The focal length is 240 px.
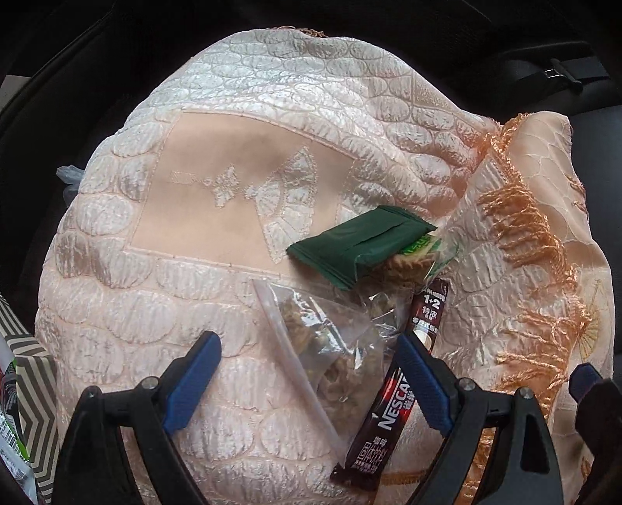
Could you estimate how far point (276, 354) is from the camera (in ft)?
0.402

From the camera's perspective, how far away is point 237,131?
0.131 m

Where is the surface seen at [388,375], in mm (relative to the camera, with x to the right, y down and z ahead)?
(45, 59, 115)

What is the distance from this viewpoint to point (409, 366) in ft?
0.303

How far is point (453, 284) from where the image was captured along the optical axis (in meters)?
0.150

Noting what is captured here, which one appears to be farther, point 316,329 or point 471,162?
point 471,162

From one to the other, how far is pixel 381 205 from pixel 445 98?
14.1cm

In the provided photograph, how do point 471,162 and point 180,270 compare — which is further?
point 471,162

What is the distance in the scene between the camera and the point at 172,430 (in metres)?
0.055

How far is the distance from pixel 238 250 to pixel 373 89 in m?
0.208

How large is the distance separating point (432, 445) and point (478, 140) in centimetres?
25.6

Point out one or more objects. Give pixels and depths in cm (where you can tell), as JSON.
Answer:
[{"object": "cracker pack", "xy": [420, 253], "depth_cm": 14.0}, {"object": "patterned box", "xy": [35, 400]}, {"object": "peach embroidered cloth", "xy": [218, 194], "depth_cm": 13.6}, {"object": "brown Nescafe stick", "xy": [393, 400], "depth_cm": 10.7}, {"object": "dark green packet", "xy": [358, 245], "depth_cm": 13.4}]

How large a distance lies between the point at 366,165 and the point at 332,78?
0.372 feet

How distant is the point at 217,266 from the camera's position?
0.427 ft

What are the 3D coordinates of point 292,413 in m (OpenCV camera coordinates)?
(-0.007, 0.075, 0.107)

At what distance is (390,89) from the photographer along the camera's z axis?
0.179 m

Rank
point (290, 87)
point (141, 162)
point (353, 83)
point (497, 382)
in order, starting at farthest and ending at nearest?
point (353, 83), point (290, 87), point (141, 162), point (497, 382)

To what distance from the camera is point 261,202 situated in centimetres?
14.8
